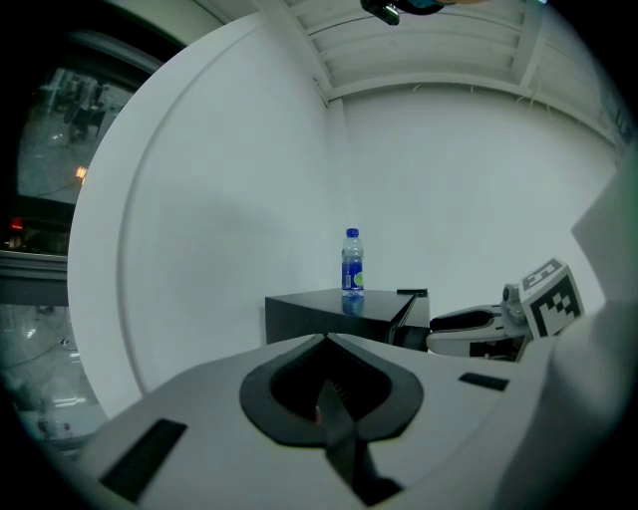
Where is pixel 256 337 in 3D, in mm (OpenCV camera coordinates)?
(-194, 243, 400)

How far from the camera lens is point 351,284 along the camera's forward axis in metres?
0.423

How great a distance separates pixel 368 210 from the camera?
0.923 metres

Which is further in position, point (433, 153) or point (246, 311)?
point (433, 153)

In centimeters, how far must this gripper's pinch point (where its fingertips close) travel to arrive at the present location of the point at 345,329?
15.0

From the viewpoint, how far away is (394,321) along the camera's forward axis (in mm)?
209

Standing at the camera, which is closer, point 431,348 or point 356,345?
point 356,345

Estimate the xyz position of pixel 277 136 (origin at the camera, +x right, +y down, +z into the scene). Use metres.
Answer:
(-0.180, -0.494, 0.511)

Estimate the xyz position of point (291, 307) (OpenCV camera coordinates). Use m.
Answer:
(-0.069, 0.118, 0.334)

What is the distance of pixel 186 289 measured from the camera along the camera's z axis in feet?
0.820

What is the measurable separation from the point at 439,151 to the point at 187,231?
134.4 cm

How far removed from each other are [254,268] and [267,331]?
0.616 ft

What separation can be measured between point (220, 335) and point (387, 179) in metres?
1.134

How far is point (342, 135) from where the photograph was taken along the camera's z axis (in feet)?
3.242

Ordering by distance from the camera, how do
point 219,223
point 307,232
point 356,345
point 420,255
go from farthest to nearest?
point 420,255 → point 307,232 → point 219,223 → point 356,345

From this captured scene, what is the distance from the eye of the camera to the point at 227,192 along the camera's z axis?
344mm

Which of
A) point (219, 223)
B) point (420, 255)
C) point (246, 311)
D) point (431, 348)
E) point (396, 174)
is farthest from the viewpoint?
point (396, 174)

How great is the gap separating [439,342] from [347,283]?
0.297 m

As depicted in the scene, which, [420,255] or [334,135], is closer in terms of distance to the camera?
[420,255]

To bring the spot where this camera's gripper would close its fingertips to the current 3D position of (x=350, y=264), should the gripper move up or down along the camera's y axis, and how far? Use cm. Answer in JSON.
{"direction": "up", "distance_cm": 3.0}

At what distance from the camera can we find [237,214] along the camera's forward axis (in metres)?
0.373

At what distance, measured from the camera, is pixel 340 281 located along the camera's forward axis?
89.5 centimetres

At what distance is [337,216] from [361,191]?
0.809ft

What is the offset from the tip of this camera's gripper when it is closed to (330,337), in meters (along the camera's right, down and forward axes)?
(-0.001, 0.005, -0.009)

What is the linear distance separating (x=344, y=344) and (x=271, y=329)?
0.358m

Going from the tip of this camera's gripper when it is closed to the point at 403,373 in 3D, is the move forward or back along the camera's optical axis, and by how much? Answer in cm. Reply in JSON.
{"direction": "back", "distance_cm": 5.7}

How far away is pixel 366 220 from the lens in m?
0.924
